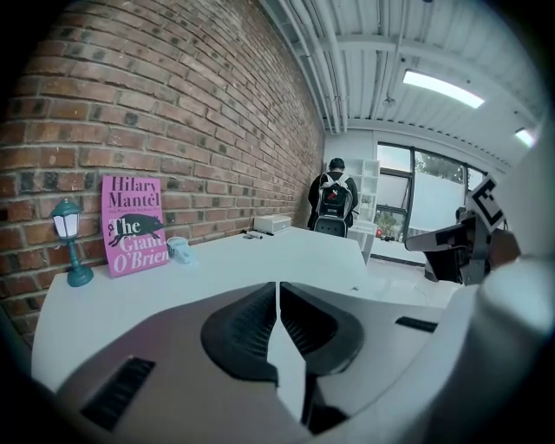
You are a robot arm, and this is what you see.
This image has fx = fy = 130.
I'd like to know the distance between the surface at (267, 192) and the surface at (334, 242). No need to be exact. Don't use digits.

Fifty-four centimetres.

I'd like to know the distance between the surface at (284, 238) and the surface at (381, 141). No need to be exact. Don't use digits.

Three hundred fifteen centimetres.

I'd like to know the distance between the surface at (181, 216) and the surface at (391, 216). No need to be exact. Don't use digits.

Three hundred forty-six centimetres.

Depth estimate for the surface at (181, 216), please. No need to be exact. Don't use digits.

Forty-one centimetres.

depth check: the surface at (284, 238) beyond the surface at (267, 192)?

No.

